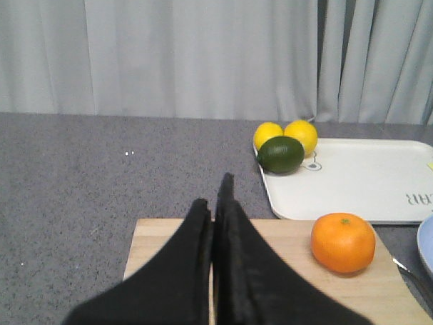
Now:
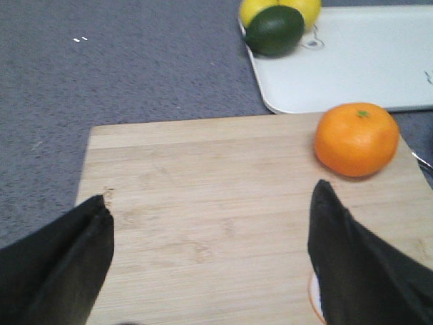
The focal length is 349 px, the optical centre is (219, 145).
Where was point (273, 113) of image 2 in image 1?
[279, 218]
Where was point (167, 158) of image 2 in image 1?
hidden
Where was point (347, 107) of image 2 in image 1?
[334, 215]
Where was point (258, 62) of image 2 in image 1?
[268, 177]
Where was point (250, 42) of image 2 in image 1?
[261, 162]
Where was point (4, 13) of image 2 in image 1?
[72, 130]
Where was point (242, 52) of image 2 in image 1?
[255, 169]
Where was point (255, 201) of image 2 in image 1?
hidden
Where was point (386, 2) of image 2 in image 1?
[374, 137]
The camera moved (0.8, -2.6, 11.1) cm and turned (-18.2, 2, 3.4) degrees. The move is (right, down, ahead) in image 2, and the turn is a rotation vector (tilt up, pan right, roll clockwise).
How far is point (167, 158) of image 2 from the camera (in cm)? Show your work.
Match in image 1: hidden, so can't triangulate
Depth ≈ 34.3 cm
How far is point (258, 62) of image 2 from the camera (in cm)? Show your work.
Match in image 1: (268, 177)
Lens distortion: small
Without the rotation = (268, 177) rotated by (18.2, -2, -3.4) degrees = (255, 62)
Parallax in x = 255 - 258 = -3 px, too small to triangulate
Depth ≈ 48.9 cm
